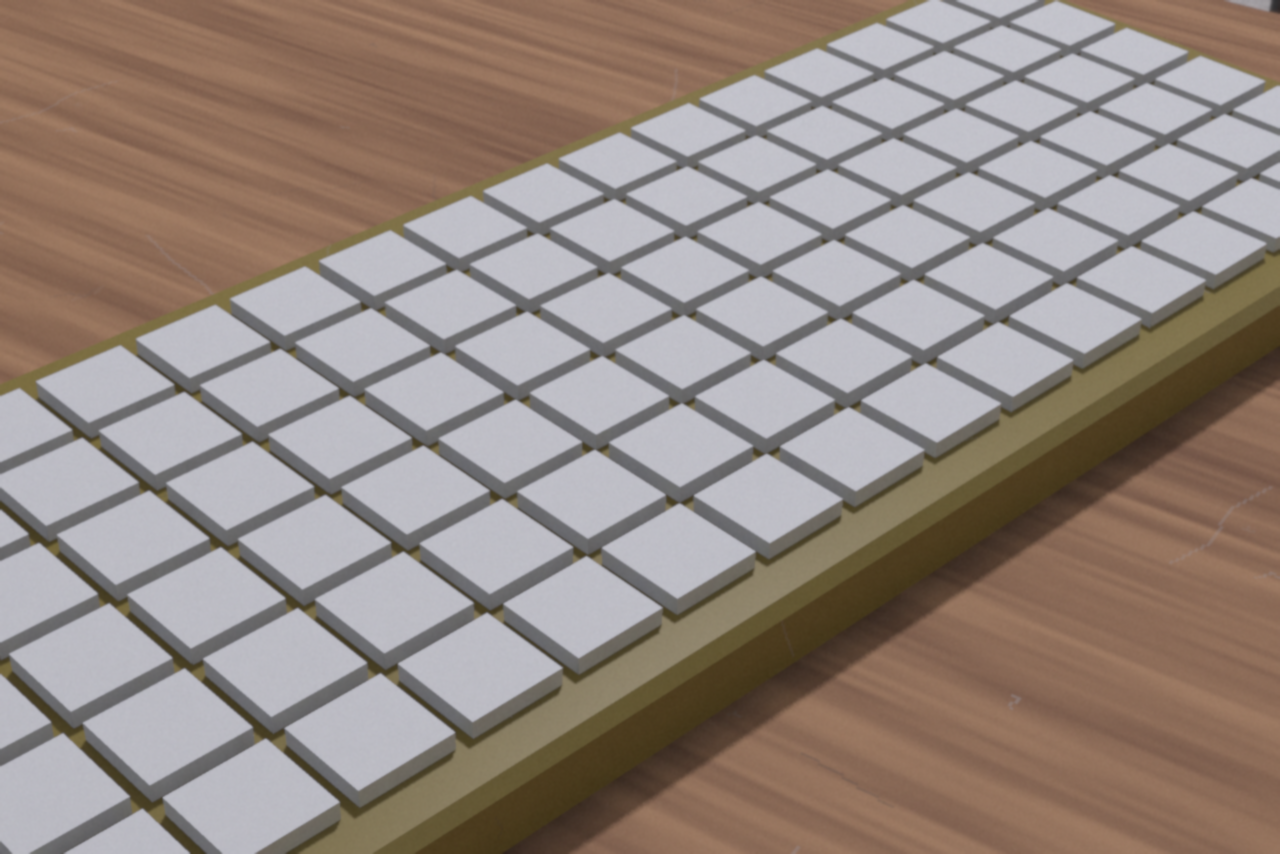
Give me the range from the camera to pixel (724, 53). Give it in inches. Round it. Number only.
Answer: 20
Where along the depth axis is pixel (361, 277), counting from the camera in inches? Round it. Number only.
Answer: 15
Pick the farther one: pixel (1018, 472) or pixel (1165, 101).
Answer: pixel (1165, 101)
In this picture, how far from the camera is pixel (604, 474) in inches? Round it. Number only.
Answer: 13
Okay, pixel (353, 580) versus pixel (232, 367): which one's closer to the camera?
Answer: pixel (353, 580)
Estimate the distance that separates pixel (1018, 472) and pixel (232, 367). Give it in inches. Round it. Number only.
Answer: 5
